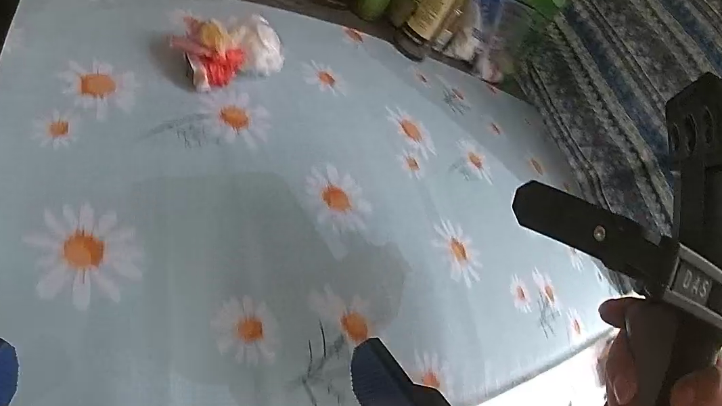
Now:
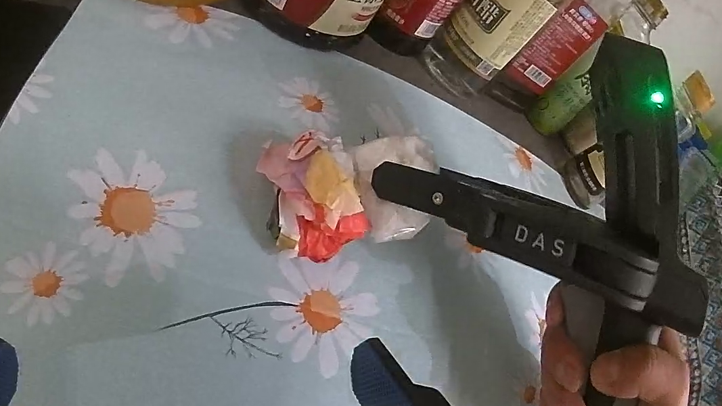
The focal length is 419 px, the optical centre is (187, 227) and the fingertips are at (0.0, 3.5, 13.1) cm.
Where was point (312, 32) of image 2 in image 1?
out of view
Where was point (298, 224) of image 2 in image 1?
[202, 62]
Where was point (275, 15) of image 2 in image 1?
out of view
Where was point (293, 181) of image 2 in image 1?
[193, 43]
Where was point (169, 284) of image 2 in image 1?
[136, 115]
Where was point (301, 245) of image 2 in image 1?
[208, 75]
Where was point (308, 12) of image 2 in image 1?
out of view
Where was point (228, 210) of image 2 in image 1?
[158, 75]
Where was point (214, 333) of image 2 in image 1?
[173, 136]
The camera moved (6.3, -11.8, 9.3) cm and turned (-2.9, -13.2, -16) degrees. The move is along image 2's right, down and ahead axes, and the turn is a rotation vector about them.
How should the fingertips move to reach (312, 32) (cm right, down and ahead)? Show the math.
Same point in image 1: out of view, so can't triangulate
Depth ~ 25.3 cm
Right of the camera ~ 8.5 cm
Down from the camera ~ -13.2 cm
From the fingertips = (right, down, depth) - fingertips = (8.5, -13.2, 25.3) - (0.0, 3.5, 13.1) = (8.5, -16.7, 12.2) cm
Between the fingers? no
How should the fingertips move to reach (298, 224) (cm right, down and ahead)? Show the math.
Same point in image 1: (202, 62)
Lens distortion: too large to triangulate
Depth ~ 18.2 cm
Right of the camera = (x - centre x) * depth / focal length = (298 - 187) * 18.2 / 419 = 4.8 cm
Down from the camera = (y - centre y) * depth / focal length = (224 - 227) * 18.2 / 419 = -0.1 cm
From the fingertips = (right, down, depth) - fingertips = (4.8, -0.1, 18.2) - (0.0, 3.5, 13.1) = (4.8, -3.6, 5.1) cm
Between the fingers? no
